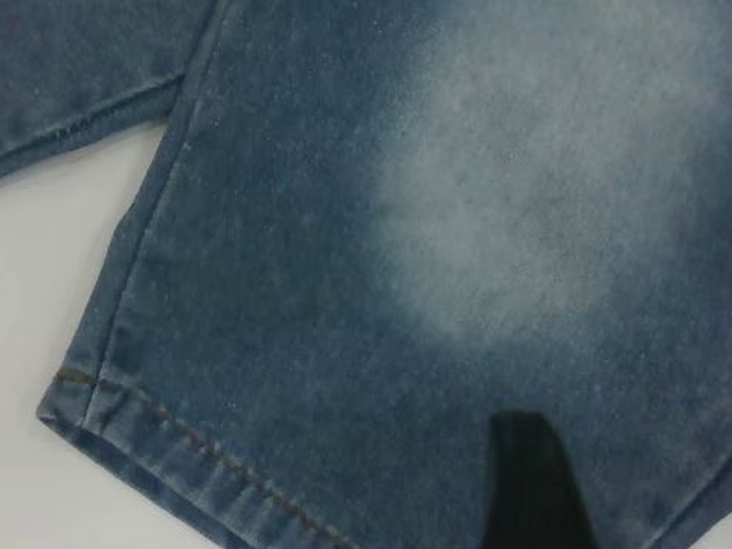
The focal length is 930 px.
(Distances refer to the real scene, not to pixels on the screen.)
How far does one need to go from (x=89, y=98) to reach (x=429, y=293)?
0.13m

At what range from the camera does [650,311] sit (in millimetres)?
294

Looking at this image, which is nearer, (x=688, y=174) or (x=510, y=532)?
(x=510, y=532)

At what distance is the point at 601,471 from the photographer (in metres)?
0.29

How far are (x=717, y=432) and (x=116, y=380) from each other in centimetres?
18.7

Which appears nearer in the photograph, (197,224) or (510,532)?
(510,532)

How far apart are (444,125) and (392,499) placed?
120 millimetres

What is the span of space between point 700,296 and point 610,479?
2.50 inches

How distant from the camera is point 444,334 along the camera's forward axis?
0.973 feet

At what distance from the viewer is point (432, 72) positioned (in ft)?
0.99

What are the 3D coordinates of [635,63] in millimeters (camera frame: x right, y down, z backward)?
(86, -68, -302)

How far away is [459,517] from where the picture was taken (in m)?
0.29

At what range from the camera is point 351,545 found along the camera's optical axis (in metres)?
0.29

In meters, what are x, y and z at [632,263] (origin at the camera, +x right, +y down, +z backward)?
(0.083, -0.004, -0.295)

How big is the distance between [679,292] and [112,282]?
179 mm

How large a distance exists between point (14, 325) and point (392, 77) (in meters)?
0.15

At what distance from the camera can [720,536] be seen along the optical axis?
0.30 meters

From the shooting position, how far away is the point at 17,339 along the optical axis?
303 millimetres

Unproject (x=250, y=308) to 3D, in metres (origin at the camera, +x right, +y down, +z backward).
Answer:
(-0.037, 0.011, -0.298)

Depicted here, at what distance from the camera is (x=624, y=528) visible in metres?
0.29

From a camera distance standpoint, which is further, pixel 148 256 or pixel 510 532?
pixel 148 256
